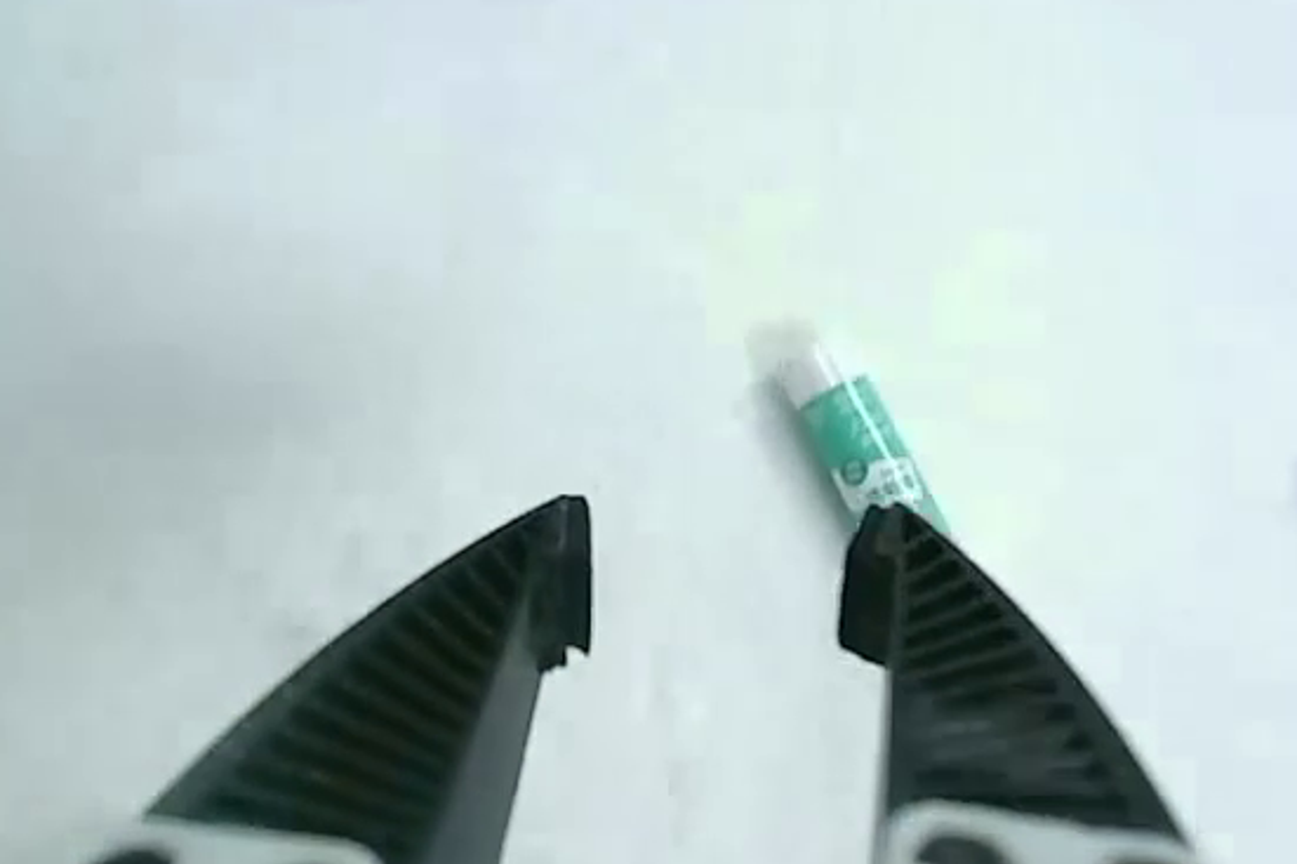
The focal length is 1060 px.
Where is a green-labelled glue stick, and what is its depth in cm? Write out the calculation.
Location: (853, 434)
Edges: (818, 454), (888, 417)
Span in the image = √((888 - 818)² + (454 - 417)²) = 79 px
Physical span ≈ 2.0 cm
Distance = focal length · physical span / span in the image = 1060 · 2.0 / 79 = 26.8 cm
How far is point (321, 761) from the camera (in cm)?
8.8
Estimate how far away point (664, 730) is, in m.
0.25
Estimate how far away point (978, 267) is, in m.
0.30
